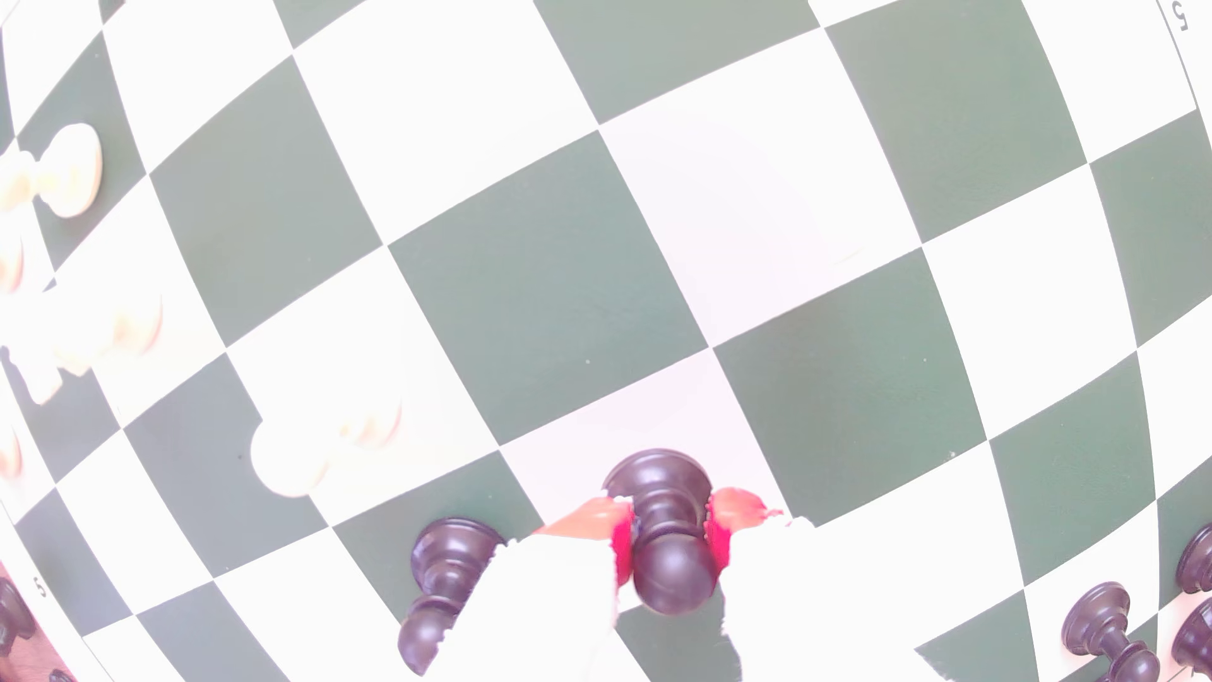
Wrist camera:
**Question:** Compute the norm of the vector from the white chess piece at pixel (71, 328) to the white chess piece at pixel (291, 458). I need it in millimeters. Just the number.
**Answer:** 50

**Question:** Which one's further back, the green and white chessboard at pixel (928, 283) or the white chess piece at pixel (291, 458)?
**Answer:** green and white chessboard

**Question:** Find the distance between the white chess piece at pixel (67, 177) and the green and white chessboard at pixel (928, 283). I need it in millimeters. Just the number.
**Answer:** 156

